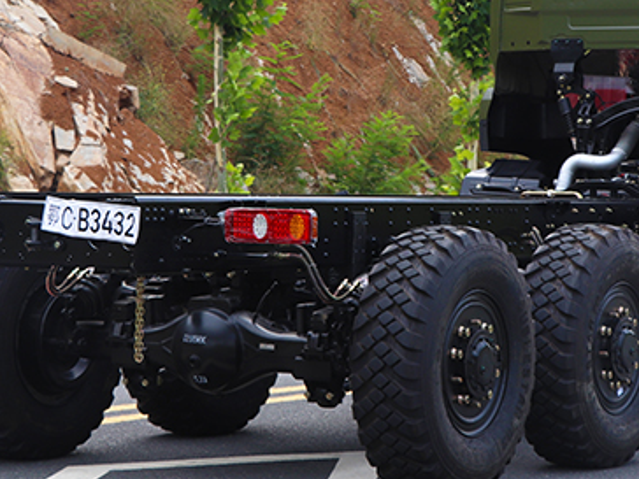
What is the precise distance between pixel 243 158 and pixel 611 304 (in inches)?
674

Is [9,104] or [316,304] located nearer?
[316,304]

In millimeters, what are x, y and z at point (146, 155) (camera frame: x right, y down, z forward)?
(-2448, -1201, 22811)

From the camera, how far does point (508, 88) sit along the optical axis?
30.8ft

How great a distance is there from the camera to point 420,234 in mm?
6151

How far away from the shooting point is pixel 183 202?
6058 millimetres

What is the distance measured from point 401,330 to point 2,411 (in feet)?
6.41

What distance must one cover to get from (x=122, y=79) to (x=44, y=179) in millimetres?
2849

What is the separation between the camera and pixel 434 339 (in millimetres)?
5879

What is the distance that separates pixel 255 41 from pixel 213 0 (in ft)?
26.6

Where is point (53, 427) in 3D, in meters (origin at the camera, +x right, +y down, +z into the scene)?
(-1.15, 0.81, 7.03)

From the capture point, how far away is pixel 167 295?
21.5ft

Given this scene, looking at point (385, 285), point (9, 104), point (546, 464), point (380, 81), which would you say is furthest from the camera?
point (380, 81)

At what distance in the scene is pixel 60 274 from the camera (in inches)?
268

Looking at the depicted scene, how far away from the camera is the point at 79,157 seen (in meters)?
21.9

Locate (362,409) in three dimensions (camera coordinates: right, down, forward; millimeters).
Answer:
(161, 632, 5938)

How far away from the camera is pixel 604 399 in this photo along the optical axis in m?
6.95

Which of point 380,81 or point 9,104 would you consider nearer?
point 9,104

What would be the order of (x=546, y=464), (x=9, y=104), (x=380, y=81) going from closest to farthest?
(x=546, y=464)
(x=9, y=104)
(x=380, y=81)

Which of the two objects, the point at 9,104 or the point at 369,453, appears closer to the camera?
the point at 369,453

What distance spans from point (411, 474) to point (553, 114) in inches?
153

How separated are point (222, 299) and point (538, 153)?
372 cm

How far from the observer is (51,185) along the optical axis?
839 inches
